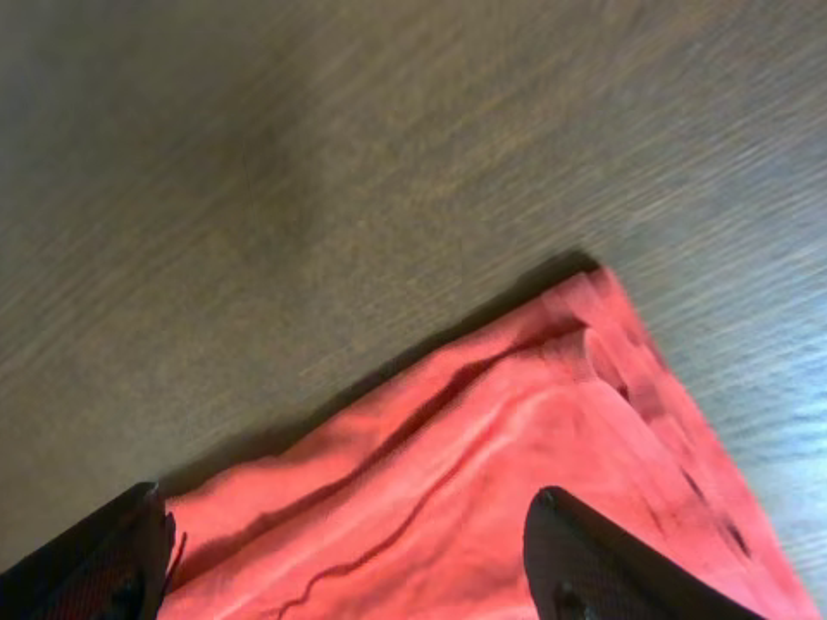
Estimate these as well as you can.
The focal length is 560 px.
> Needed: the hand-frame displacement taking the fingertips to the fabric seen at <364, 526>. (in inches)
0.2 to the right; 3.6 down; 3.4 forward
